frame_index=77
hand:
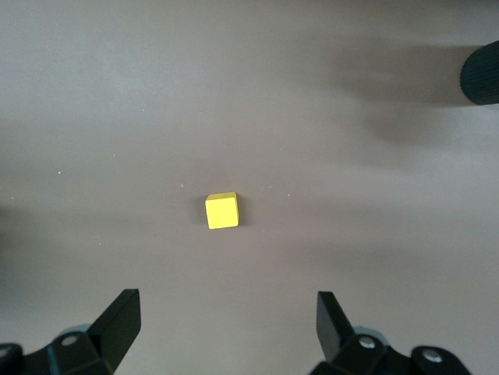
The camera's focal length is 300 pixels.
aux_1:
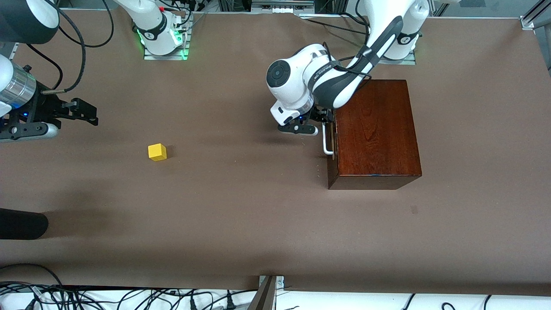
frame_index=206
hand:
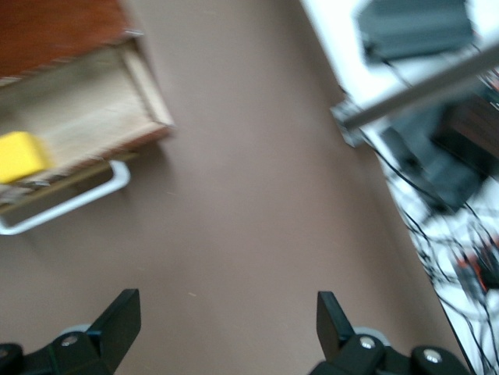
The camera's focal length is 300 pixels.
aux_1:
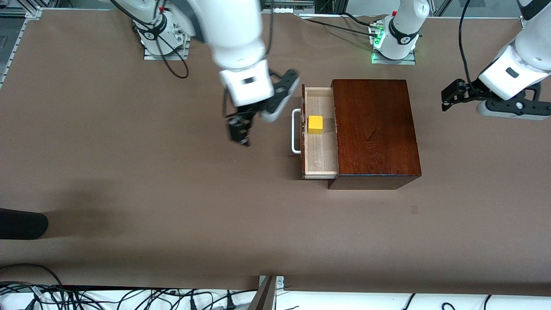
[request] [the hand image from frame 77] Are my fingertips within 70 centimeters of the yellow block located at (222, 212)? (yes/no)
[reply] Yes.
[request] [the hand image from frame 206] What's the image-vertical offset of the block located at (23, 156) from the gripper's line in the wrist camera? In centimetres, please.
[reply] Up 7.5 centimeters.
